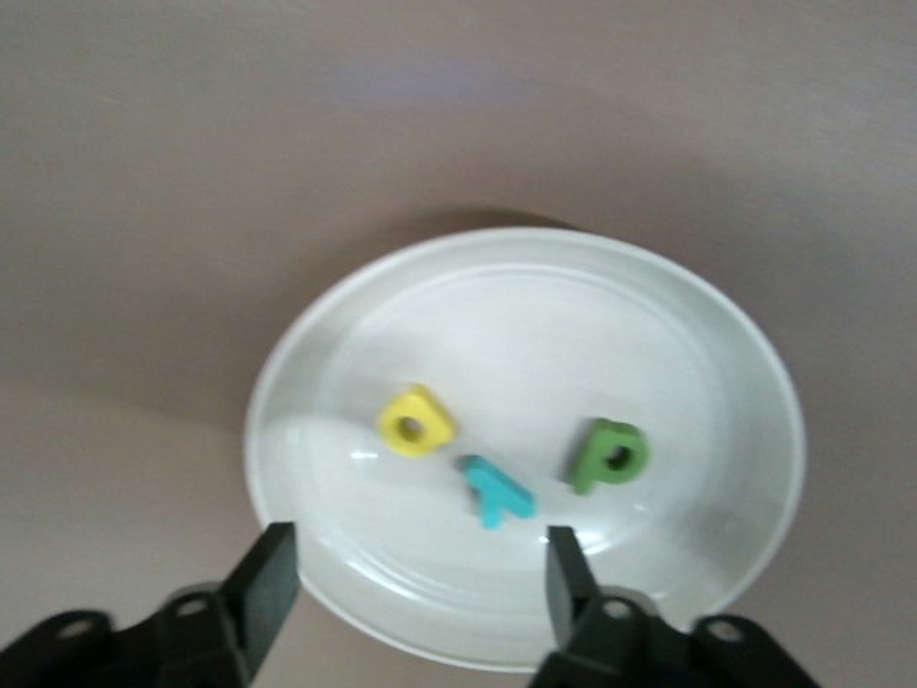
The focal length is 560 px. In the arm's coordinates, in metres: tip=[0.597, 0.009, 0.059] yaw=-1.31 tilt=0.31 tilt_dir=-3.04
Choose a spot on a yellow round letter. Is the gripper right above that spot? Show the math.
Yellow round letter: at (414, 424)
Where the gripper would land: (438, 446)
Error right in the picture ≈ -0.009 m
Error up in the picture ≈ 0.005 m
Picture right, in the arm's axes = (cos(yaw), sin(yaw)) = (cos(-1.31), sin(-1.31)) = (0.258, -0.966)
Picture up, in the arm's axes = (-sin(yaw), cos(yaw)) = (0.966, 0.258)
Move = error right * picture right + error up * picture up = -0.009 * (0.258, -0.966) + 0.005 * (0.966, 0.258) = (0.003, 0.010) m
Goal = tip + move = (0.597, 0.009) + (0.003, 0.010) = (0.600, 0.019) m
Distance to move = sqrt(0.003^2 + 0.010^2) = 0.010 m
Lined up (within 0.02 m)? 0.010 < 0.02, so yes
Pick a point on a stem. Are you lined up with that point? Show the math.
Stem: at (609, 456)
Where the gripper would land: (438, 446)
Error right in the picture ≈ 0.066 m
Error up in the picture ≈ -0.007 m
Picture right, in the arm's axes = (cos(yaw), sin(yaw)) = (cos(-1.31), sin(-1.31)) = (0.258, -0.966)
Picture up, in the arm's axes = (-sin(yaw), cos(yaw)) = (0.966, 0.258)
Move = error right * picture right + error up * picture up = 0.066 * (0.258, -0.966) + (-0.007) * (0.966, 0.258) = (0.010, -0.066) m
Goal = tip + move = (0.597, 0.009) + (0.010, -0.066) = (0.607, -0.057) m
Distance to move = sqrt(0.010^2 + (-0.066)^2) = 0.067 m
Lined up (within 0.02 m)? 0.067 >= 0.02, so no
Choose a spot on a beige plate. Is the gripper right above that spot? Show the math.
Beige plate: at (717, 360)
Where the gripper would land: (438, 446)
Error right in the picture ≈ 0.096 m
Error up in the picture ≈ 0.039 m
Picture right, in the arm's axes = (cos(yaw), sin(yaw)) = (cos(-1.31), sin(-1.31)) = (0.258, -0.966)
Picture up, in the arm's axes = (-sin(yaw), cos(yaw)) = (0.966, 0.258)
Move = error right * picture right + error up * picture up = 0.096 * (0.258, -0.966) + 0.039 * (0.966, 0.258) = (0.062, -0.083) m
Goal = tip + move = (0.597, 0.009) + (0.062, -0.083) = (0.659, -0.074) m
Distance to move = sqrt(0.062^2 + (-0.083)^2) = 0.104 m
Lined up (within 0.02 m)? 0.104 >= 0.02, so no
